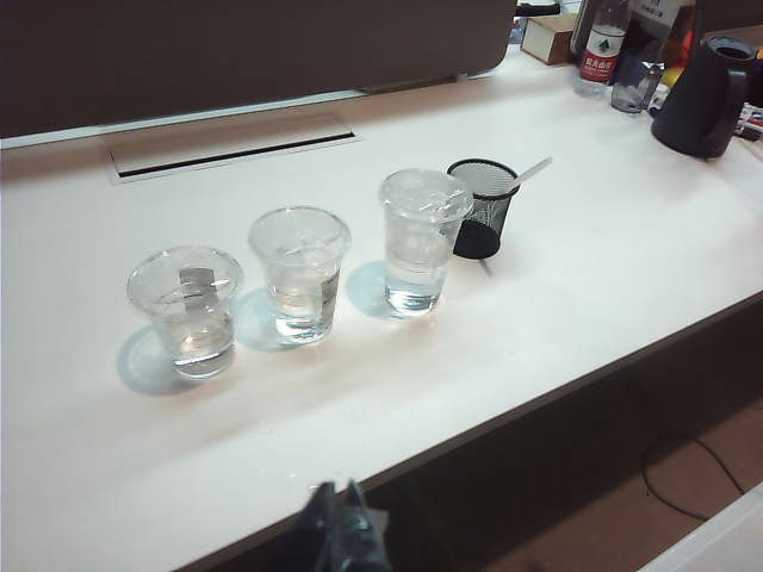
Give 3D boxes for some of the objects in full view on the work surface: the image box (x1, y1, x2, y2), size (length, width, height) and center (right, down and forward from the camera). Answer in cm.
clear plastic cup: [128, 245, 243, 381]; [8.8, 7.6, 11.0]; [-17.9, 3.3, 52.1] cm
clear plastic cup: [249, 206, 351, 344]; [8.8, 7.4, 12.8]; [-8.1, -0.3, 55.8] cm

